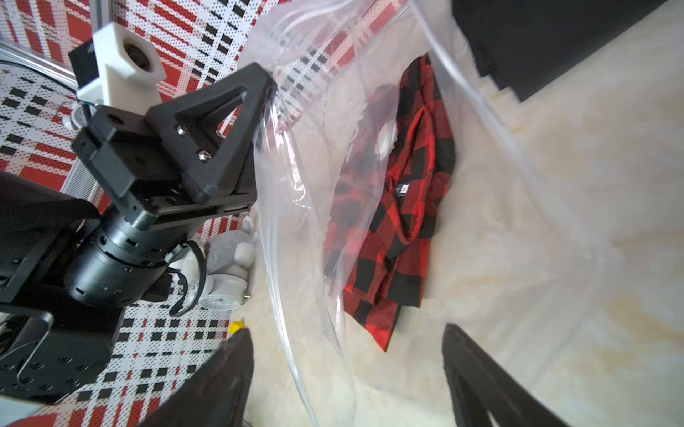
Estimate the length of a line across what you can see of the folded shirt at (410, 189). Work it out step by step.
Physical size ≈ 29.9 cm
Endpoints: (371, 335), (438, 89)
Size in the image = sqrt((438 - 371)^2 + (335 - 89)^2) = 255 px
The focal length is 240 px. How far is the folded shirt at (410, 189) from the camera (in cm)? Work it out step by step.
Distance from the camera = focal length * physical size / size in the image = 240 * 29.9 / 255 = 28.1 cm
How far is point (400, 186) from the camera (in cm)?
31.3
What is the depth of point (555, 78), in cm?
22.9
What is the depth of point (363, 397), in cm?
30.0
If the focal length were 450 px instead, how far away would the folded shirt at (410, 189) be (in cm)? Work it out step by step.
Distance from the camera = focal length * physical size / size in the image = 450 * 29.9 / 255 = 52.8 cm
